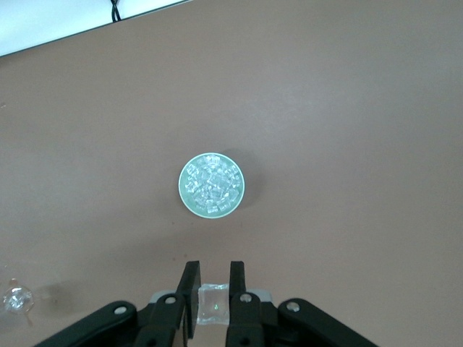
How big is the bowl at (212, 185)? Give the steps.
Physical size ~ 13.7 cm
Edges: (211, 152), (211, 218)
Apparent size = 218 - 152 = 66 px
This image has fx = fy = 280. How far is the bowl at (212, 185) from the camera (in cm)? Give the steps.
Depth = focal length * physical size / apparent size = 280 * 13.7 / 66 = 58.1 cm
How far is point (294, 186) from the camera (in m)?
0.61
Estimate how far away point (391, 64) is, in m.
0.58
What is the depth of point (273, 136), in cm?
60.5
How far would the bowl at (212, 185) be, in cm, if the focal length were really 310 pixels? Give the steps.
Depth = focal length * physical size / apparent size = 310 * 13.7 / 66 = 64.3 cm
